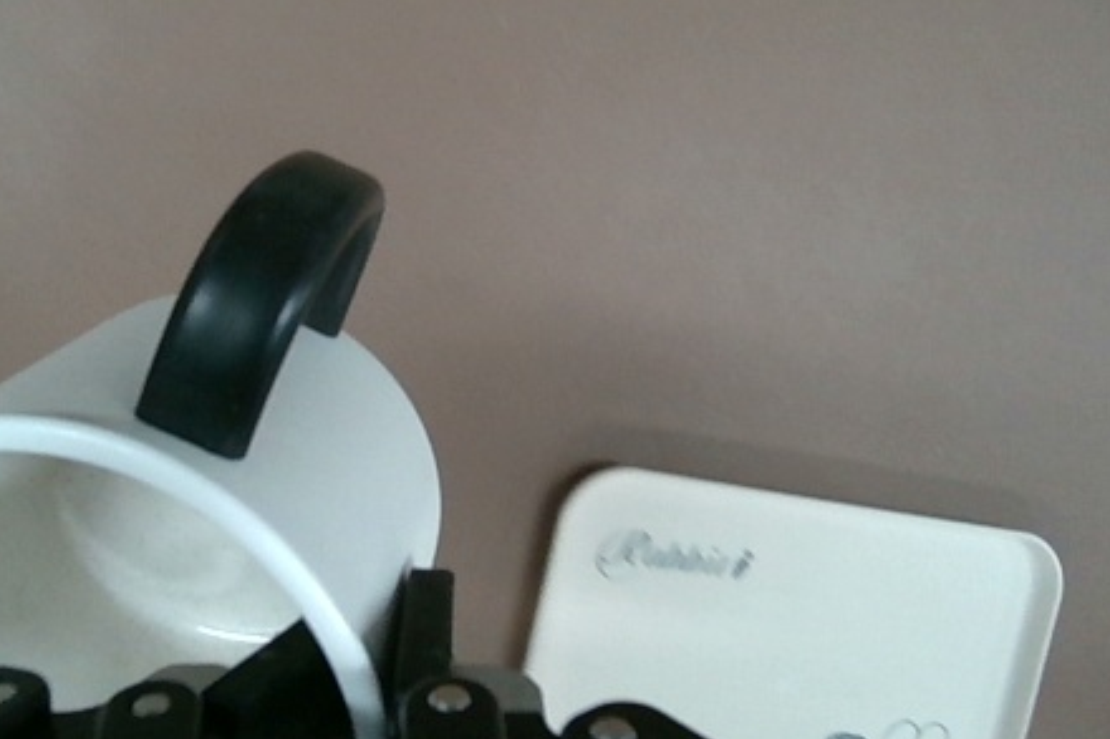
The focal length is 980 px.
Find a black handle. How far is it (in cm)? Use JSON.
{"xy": [281, 261], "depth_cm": 12.7}
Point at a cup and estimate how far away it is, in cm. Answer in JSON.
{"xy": [92, 530], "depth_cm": 20.5}
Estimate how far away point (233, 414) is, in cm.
12.5
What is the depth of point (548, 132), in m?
0.49
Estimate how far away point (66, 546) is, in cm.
20.0
